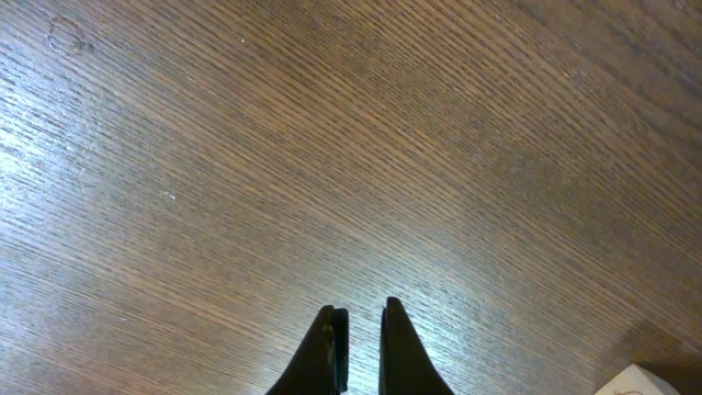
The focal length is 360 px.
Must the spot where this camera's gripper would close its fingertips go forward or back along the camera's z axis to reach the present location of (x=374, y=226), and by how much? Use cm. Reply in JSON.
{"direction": "forward", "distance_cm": 5.4}

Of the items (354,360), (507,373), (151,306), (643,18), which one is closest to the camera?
(354,360)

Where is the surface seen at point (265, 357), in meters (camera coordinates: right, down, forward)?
(-0.042, 0.077, 0.172)

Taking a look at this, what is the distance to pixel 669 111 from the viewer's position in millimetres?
137

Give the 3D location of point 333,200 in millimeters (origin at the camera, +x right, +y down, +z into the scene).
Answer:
(-7, 1, 144)

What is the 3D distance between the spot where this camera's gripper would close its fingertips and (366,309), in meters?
0.071

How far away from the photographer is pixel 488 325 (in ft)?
0.561

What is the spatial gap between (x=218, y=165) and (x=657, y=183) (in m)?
0.180

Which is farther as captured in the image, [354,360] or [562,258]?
[562,258]

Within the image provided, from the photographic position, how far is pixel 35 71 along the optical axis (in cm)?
12.2

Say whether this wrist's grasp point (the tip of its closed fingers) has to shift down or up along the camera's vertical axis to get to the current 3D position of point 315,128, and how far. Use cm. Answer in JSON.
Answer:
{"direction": "up", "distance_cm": 6.0}

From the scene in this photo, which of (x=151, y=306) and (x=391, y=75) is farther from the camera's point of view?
(x=151, y=306)

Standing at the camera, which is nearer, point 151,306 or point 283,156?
point 283,156

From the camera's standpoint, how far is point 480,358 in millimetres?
179

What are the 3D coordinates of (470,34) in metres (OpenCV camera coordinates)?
(0.041, -0.057, 0.124)

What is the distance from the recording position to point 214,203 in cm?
14.2

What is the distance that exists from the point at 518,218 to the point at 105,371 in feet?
0.673

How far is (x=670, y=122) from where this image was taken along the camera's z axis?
0.454 ft

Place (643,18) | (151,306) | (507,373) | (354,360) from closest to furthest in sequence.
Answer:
(354,360) < (643,18) < (151,306) < (507,373)

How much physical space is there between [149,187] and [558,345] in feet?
0.667

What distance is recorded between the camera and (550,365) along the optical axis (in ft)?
0.599

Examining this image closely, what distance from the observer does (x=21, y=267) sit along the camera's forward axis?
0.148 m

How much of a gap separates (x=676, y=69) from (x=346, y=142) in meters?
0.126

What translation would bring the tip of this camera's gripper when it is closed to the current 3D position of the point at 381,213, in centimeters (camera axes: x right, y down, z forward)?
(1.3, -2.8, 5.2)

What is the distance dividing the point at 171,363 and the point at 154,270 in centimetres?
5.3

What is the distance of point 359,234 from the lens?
0.492 feet

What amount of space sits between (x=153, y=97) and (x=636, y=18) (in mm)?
174
